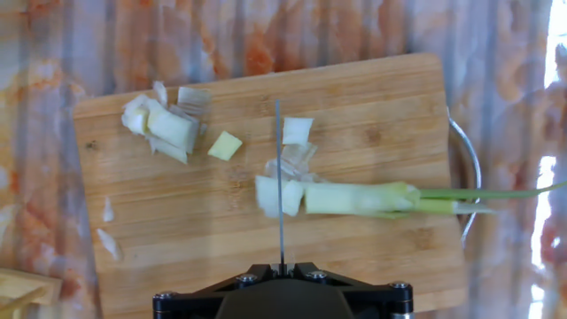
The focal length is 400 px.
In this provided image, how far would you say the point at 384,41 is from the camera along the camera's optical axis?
1.252 feet

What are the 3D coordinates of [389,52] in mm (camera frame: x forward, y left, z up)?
(382, -98, 107)

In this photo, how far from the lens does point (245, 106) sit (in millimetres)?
365

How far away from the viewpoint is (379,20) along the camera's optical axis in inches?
15.00

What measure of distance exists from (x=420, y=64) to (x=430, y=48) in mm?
29

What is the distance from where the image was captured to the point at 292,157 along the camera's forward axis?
36.2cm

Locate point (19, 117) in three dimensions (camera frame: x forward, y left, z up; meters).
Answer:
(0.380, 0.254, 0.045)

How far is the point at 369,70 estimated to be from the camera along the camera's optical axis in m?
0.366

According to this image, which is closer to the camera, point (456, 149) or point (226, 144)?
point (226, 144)

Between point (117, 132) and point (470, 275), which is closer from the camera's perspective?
point (117, 132)

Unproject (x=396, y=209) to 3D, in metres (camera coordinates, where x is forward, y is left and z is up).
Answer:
(0.359, -0.098, -0.040)

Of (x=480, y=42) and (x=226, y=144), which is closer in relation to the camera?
(x=226, y=144)

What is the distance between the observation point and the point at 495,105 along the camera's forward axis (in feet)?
1.264

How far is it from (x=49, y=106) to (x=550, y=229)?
49.7cm

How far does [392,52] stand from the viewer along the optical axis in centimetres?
38.2

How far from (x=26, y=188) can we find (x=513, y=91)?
474mm

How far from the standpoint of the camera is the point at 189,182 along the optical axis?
0.366m

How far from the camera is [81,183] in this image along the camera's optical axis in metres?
0.382

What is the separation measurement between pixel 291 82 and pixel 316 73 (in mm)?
24

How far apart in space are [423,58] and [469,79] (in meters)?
0.055

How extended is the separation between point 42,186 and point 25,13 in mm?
164
